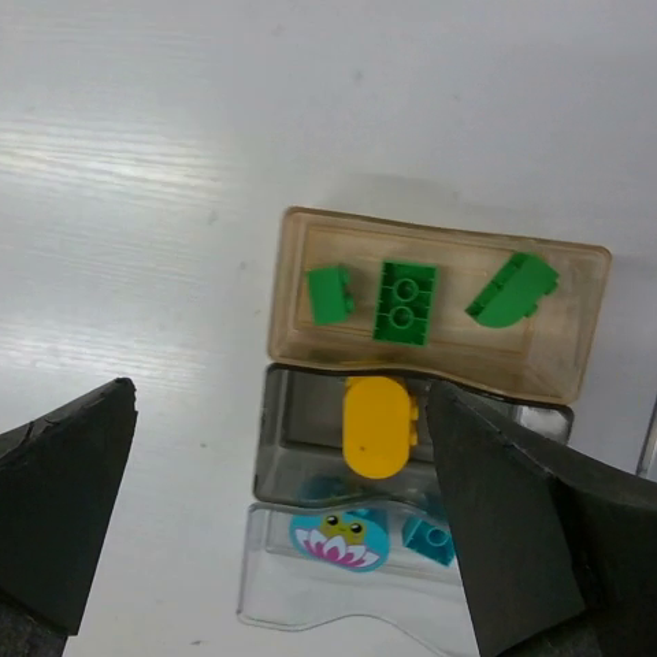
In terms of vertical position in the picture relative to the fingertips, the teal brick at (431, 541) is further down.
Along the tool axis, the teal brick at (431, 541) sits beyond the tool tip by 3.0cm.
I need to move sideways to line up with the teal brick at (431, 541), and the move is 8.8cm right.
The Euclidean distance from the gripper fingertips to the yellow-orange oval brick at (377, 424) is 17.7cm.
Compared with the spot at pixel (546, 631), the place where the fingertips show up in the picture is higher.
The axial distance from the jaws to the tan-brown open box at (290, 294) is 14.9cm.
